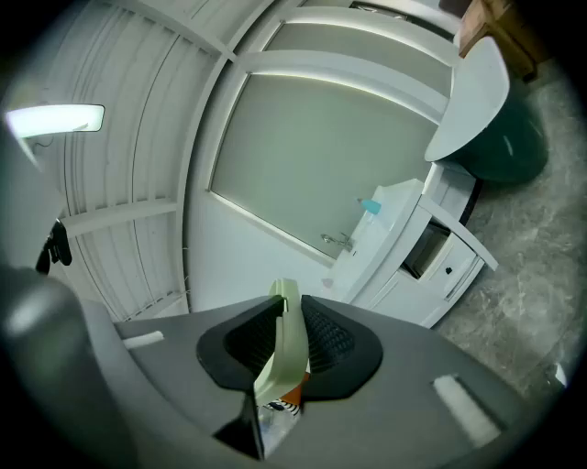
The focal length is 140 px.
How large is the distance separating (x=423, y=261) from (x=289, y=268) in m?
1.026

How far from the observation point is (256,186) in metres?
1.350

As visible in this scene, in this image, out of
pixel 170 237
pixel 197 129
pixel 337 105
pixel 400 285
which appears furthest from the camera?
pixel 170 237

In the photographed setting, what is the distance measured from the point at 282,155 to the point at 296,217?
60.4 centimetres

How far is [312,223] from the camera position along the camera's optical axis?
1.262m

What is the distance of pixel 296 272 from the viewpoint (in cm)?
125.1

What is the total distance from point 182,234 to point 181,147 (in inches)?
48.33

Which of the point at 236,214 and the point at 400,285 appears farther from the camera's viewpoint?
the point at 236,214

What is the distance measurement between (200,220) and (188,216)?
27.6cm

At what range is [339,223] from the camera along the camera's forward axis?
1183 millimetres

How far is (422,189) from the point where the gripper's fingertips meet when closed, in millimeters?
611

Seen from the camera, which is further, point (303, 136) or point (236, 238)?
point (236, 238)

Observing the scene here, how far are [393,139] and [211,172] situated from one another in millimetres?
1918

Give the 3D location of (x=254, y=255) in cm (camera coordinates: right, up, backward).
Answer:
(-42.4, -24.1, -136.8)

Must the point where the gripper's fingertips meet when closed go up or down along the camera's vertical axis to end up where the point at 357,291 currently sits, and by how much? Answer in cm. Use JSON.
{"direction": "down", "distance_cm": 24.0}

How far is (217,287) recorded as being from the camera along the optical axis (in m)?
1.740

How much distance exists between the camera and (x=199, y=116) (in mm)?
1040

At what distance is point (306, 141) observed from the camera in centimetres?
110.1

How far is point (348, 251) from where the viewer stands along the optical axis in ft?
3.330

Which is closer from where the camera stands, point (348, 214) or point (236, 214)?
point (348, 214)

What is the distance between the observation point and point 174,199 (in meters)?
1.335

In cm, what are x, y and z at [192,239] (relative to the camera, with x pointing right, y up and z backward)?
(-147.0, -11.5, -169.5)

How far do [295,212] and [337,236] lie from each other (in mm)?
447

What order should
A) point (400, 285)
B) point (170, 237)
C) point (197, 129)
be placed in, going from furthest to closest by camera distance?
1. point (170, 237)
2. point (197, 129)
3. point (400, 285)

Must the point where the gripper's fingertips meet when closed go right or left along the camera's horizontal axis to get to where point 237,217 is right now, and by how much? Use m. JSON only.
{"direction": "left", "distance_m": 0.592}

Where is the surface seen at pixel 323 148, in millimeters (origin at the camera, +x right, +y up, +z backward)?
(230, 707, -1076)

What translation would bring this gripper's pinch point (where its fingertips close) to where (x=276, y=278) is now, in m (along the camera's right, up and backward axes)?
(-0.191, -0.414, -1.236)
